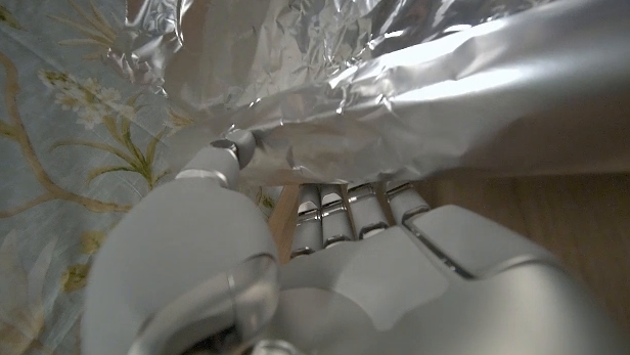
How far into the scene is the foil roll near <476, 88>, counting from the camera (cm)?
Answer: 7.5
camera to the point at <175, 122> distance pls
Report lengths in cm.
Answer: 38.6
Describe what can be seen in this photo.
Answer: A grey and silver robotic hand reaches up to shiny, crinkled foil that stretches across the top of the view. On the left is a pale blue-grey cloth with plants printed on it, and a brown surface shows on the right.
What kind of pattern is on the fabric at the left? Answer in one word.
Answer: Floral
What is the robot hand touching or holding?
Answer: The robot hand is gripping a piece of shiny aluminum foil.
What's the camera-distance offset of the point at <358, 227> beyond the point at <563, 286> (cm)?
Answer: 5.2
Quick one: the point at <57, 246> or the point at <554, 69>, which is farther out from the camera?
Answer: point at <57, 246>
